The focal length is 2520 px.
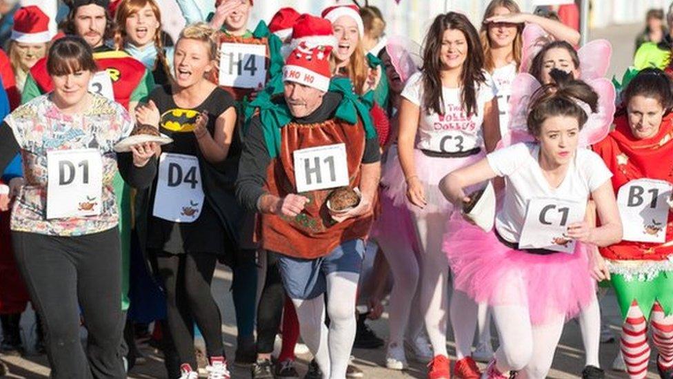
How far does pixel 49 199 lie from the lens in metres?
11.3

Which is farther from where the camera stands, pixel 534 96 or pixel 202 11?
pixel 202 11

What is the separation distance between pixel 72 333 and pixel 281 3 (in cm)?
1062

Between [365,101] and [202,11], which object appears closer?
[365,101]

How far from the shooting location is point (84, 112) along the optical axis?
11.5 m

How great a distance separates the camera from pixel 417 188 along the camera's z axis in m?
12.9

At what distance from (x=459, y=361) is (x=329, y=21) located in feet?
6.68

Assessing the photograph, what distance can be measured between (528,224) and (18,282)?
10.7ft

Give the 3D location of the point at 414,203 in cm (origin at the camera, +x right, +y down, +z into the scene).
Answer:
(40, 7, 1297)

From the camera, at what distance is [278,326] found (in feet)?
43.6

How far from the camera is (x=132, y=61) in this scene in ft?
43.5

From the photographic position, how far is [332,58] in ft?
44.9

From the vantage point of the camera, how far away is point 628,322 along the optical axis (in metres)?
12.9

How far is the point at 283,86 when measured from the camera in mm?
12453

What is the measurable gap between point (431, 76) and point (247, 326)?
1725 mm

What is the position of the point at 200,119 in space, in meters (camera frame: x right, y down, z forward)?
(-0.67, -0.34, 12.37)

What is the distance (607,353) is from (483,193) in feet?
11.3

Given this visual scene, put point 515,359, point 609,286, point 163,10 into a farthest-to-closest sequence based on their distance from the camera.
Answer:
point 163,10
point 609,286
point 515,359

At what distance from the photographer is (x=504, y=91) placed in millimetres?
13879

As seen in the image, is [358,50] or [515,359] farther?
[358,50]

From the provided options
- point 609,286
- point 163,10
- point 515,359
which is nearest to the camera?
point 515,359

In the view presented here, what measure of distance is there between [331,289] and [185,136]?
1.21m

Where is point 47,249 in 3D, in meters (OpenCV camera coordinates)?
(-1.29, 0.27, 11.26)
